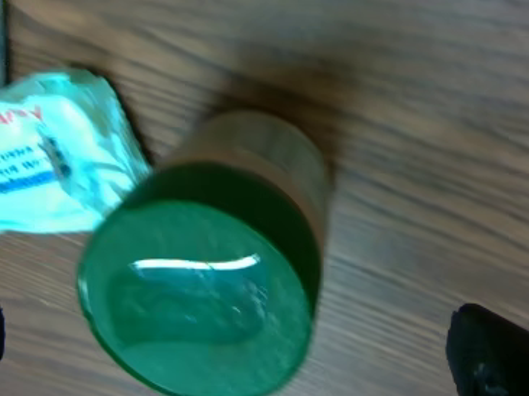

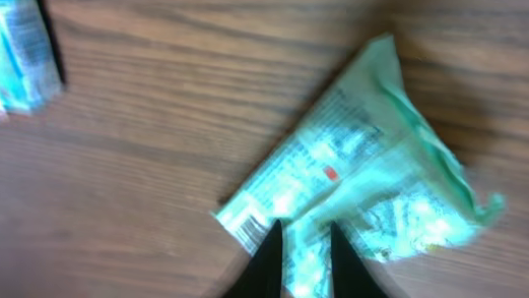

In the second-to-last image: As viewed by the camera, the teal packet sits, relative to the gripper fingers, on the left.
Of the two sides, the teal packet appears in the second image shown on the right.
